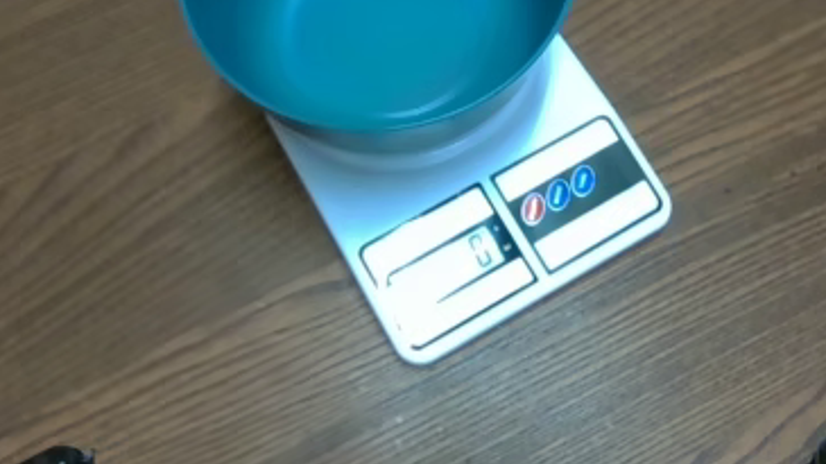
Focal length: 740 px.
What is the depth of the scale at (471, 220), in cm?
36.5
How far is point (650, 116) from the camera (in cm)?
39.1
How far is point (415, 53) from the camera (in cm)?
36.0
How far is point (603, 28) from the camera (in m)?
0.408
